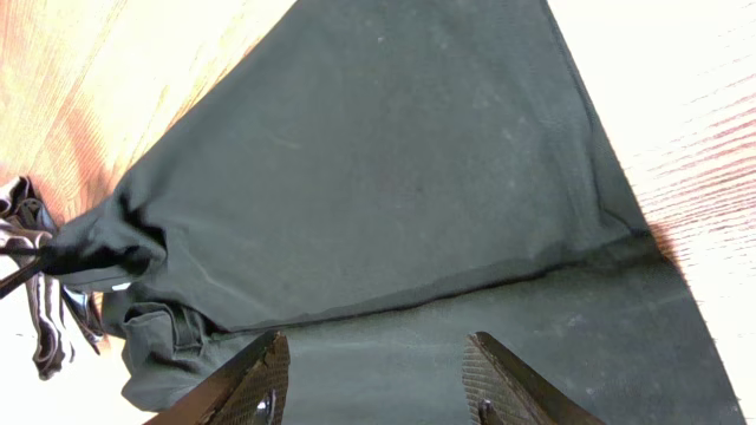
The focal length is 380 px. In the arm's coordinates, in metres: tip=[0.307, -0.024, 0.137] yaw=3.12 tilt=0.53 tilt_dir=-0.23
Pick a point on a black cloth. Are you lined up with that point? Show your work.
Black cloth: at (384, 177)
Going straight down, the gripper lands at: (505, 201)
Offset right in the picture ≈ -0.078 m
Offset up in the picture ≈ 0.003 m
Picture right, in the arm's axes = (cos(yaw), sin(yaw)) = (cos(3.12), sin(3.12)) = (-1.000, 0.022)
Picture up, in the arm's axes = (-sin(yaw), cos(yaw)) = (-0.022, -1.000)
Move = offset right × picture right + offset up × picture up = -0.078 × (-1.000, 0.022) + 0.003 × (-0.022, -1.000) = (0.078, -0.005) m
New position = tip + move = (0.307, -0.024) + (0.078, -0.005) = (0.385, -0.029) m
Distance to move = √(0.078² + (-0.005)²) = 0.078 m
Lined up (within 0.02 m)? 0.078 ≥ 0.02, so no
